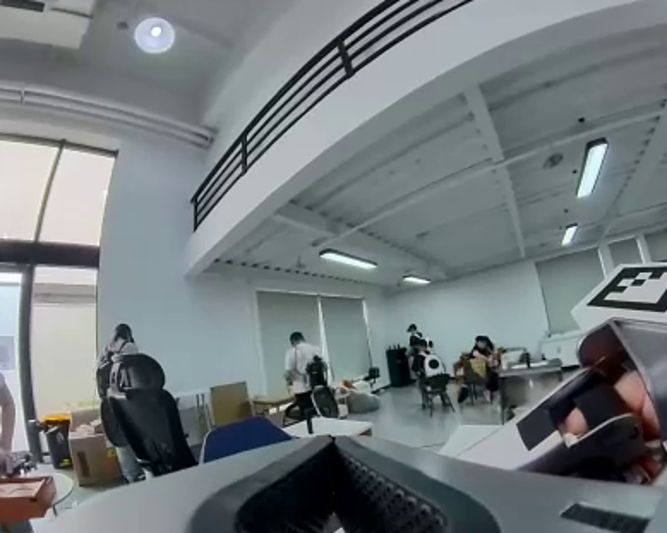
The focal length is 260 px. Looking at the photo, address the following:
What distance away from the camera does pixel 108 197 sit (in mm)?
2876

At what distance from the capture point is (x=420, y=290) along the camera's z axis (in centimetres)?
619.5

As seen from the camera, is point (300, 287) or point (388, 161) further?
point (300, 287)

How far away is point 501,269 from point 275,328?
5043 mm

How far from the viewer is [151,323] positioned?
2.834 meters

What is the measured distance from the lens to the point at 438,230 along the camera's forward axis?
3782 millimetres

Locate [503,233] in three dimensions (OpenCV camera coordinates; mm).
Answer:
(2920, -646, 4076)

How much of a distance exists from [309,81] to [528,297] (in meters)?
5.757

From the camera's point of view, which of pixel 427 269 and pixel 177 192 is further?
pixel 427 269

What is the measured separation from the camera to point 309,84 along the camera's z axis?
7.472 ft

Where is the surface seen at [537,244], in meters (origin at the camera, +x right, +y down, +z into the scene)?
(3.987, -0.573, 4.389)

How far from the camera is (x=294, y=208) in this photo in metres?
2.634

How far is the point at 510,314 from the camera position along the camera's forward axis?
16.615 ft

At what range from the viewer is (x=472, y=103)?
140.2 centimetres

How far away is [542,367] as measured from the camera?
2.379 meters

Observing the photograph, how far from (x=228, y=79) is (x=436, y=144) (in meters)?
3.008

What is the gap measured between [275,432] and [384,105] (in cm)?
179.1

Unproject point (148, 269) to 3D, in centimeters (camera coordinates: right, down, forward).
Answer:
(-245.0, -3.0, 301.6)

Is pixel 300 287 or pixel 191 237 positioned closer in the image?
pixel 191 237

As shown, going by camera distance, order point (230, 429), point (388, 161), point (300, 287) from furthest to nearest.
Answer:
point (300, 287) → point (388, 161) → point (230, 429)

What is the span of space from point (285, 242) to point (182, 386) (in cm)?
237.5

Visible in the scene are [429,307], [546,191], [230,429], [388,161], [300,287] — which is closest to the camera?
[230,429]

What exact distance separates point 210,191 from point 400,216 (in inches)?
101.54
